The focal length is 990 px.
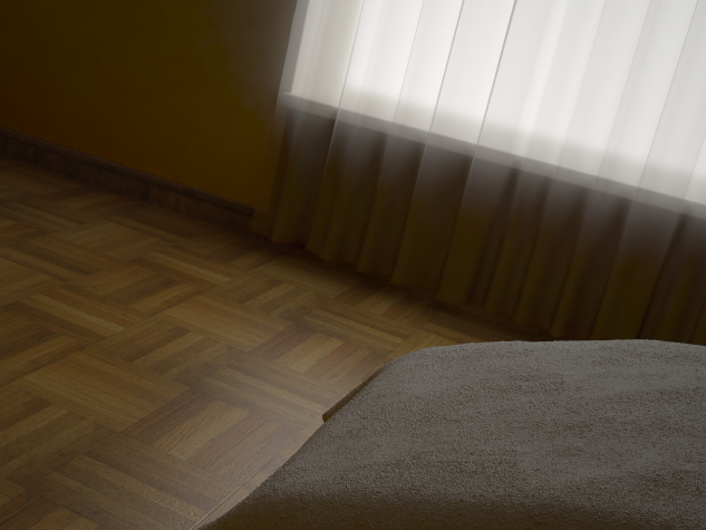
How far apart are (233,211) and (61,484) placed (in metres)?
1.63

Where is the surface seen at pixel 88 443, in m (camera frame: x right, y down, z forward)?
(-0.47, 0.32, 1.74)

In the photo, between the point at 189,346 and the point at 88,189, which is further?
the point at 88,189

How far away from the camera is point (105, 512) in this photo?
1563 mm

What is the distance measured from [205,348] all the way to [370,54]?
1.01 m

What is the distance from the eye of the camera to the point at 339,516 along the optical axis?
0.99 metres

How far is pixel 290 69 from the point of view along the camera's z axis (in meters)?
2.89

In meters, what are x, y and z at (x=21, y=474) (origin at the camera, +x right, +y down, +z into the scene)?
(-0.55, 0.35, 1.60)

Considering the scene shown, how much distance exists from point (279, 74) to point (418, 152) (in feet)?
1.70

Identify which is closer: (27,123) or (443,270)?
(443,270)

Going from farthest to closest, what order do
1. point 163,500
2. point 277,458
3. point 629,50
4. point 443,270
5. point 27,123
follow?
point 27,123 → point 443,270 → point 629,50 → point 277,458 → point 163,500

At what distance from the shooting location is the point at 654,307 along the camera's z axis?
2685mm

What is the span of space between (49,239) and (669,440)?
204 cm

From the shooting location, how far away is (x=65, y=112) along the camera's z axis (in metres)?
3.30

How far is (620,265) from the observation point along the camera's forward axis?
263 centimetres

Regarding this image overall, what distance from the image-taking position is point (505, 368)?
1.33 m

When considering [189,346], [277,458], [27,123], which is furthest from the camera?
[27,123]

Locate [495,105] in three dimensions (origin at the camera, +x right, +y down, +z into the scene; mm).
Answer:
(379, -427, 2660)

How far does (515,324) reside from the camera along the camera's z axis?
9.48ft

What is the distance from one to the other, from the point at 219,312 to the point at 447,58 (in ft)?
3.05

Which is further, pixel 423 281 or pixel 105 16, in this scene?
pixel 105 16

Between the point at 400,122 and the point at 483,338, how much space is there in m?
0.64

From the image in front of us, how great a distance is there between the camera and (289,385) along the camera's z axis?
7.09 feet
